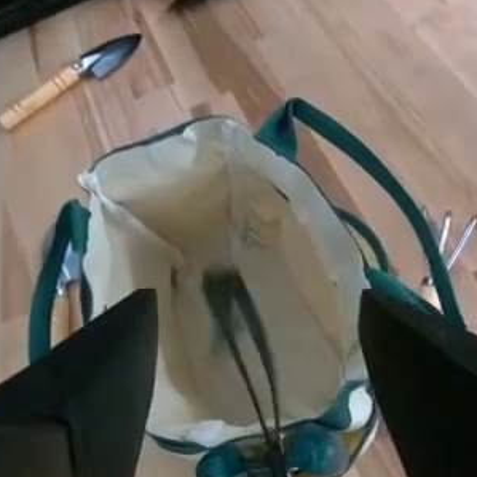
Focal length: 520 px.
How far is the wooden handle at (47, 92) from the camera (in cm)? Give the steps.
True size ≈ 9.4 cm
Opposite edges: (1, 125), (75, 72)
Size in pixels = √((75 − 1)² + (125 − 72)²) = 91 px
Depth = focal length × true size ÷ size in pixels = 520 × 9.4 ÷ 91 = 53.7 cm
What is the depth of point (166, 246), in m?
0.378
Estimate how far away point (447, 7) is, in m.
0.489
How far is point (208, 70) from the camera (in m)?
0.515
